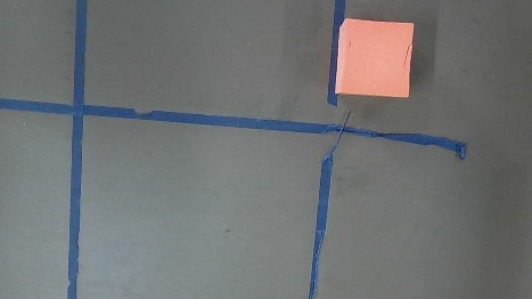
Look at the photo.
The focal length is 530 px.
Q: check: width of the orange block < 9.9 centimetres? True or false?
A: True
Q: Find the distance between the orange block and the camera.
A: About 44 centimetres.
